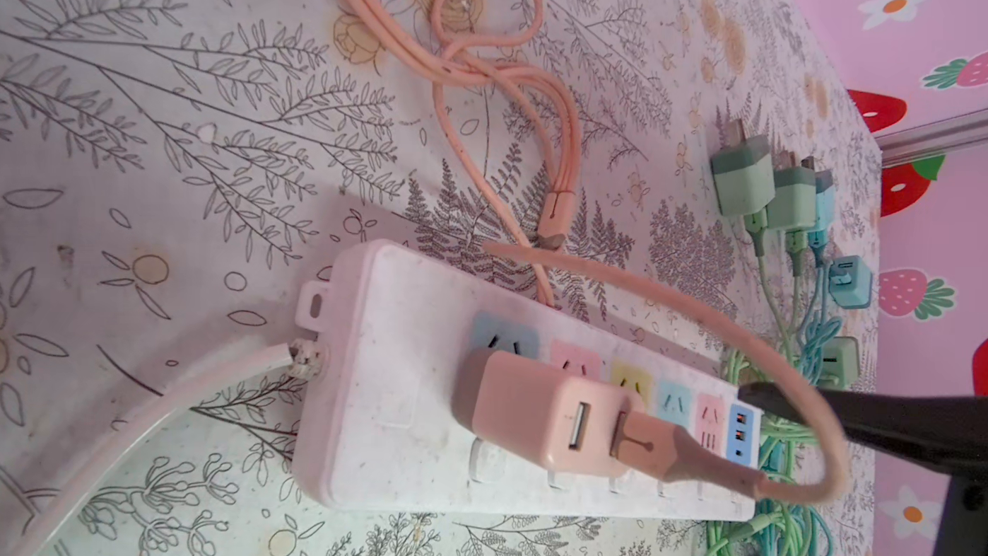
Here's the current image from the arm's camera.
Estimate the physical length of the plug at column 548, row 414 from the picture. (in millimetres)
54
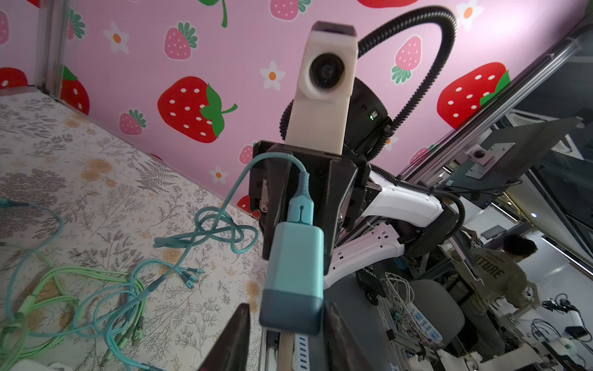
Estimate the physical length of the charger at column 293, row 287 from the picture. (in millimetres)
70
